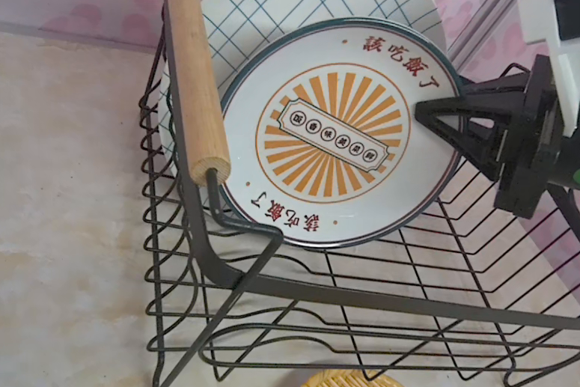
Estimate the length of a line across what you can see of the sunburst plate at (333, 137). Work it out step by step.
Physical size ≈ 18.5 cm
Edges: (340, 19), (340, 245)
Apparent size = 245 - 19 = 226 px
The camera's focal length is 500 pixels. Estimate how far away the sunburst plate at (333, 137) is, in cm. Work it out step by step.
Depth = focal length · physical size / apparent size = 500 · 18.5 / 226 = 40.9 cm
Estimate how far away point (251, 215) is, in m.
0.411
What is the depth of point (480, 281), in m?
0.639
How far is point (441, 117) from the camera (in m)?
0.385
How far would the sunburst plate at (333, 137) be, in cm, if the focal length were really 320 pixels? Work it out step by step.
Depth = focal length · physical size / apparent size = 320 · 18.5 / 226 = 26.2 cm
